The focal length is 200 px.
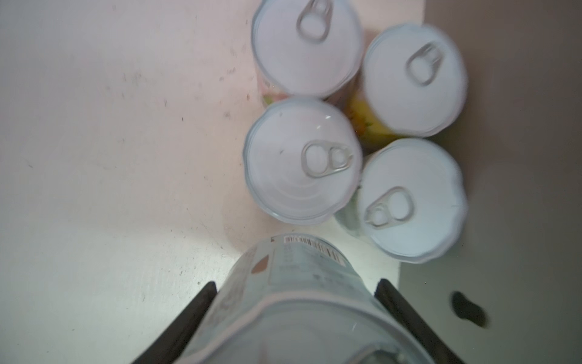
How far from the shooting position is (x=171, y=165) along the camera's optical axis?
17.7 centimetres

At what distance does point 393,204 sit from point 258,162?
0.09 meters

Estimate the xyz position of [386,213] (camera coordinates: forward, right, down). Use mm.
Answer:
(131, 60, 21)

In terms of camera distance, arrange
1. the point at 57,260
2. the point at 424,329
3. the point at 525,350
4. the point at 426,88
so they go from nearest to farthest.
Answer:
1. the point at 424,329
2. the point at 525,350
3. the point at 426,88
4. the point at 57,260

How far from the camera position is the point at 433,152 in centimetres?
13.4

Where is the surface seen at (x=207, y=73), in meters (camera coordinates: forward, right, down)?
(0.185, -0.078, -0.090)

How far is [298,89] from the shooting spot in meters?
0.13

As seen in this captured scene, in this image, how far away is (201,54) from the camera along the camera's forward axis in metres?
0.19

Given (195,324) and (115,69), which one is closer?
(195,324)

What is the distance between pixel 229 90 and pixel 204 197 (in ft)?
0.31

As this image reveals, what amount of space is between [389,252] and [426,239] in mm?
26

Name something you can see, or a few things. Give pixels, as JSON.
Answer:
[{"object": "pale-labelled can", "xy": [302, 267]}]

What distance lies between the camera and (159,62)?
0.596 ft

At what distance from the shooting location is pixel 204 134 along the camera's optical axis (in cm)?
18.1

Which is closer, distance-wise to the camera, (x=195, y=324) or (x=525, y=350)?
(x=195, y=324)

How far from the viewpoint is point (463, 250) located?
13.5 cm

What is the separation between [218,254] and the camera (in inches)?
6.90

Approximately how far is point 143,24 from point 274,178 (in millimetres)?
188
